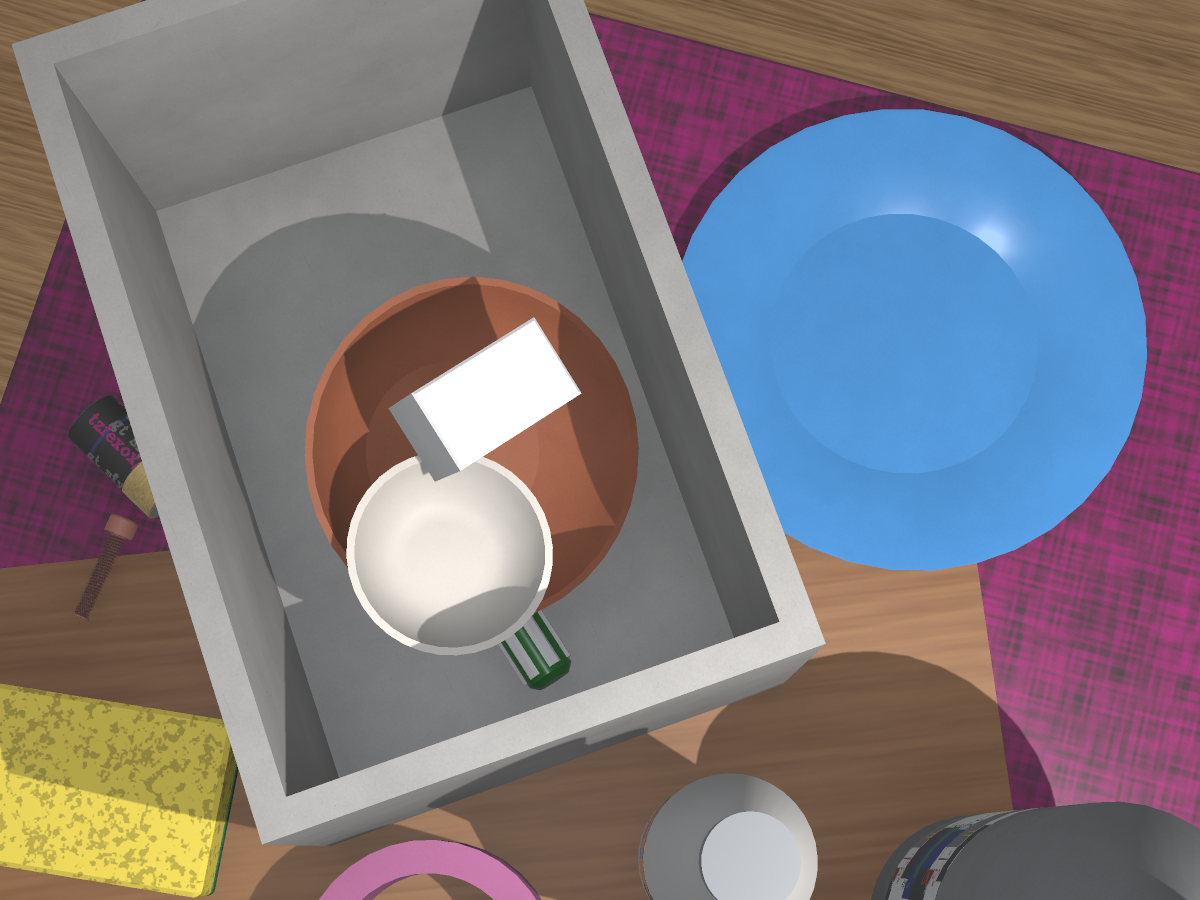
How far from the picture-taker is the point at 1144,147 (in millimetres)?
1593

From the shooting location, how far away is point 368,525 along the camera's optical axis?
76.8 cm

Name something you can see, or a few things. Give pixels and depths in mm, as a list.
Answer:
- bowl [449,556]: 784 mm
- bottle [729,845]: 596 mm

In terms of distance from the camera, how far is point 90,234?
0.698 m

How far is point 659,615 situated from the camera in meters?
0.839

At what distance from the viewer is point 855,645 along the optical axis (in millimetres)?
839

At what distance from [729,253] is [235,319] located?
8.57 inches

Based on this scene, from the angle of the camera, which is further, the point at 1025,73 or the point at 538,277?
the point at 1025,73

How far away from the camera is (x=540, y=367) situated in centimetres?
73.7

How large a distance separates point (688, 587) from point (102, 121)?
1.002 ft

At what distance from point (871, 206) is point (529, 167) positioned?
0.152 meters

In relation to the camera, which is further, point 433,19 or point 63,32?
point 433,19

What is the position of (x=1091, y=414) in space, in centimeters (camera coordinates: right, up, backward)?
(21.0, 1.5, -84.5)

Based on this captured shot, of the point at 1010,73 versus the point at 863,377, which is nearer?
the point at 863,377

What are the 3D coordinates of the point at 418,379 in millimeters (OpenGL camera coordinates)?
(-75, 29, -813)

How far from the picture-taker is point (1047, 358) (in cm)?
85.8

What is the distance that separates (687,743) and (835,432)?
148 millimetres

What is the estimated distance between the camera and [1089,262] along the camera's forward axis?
2.816 ft
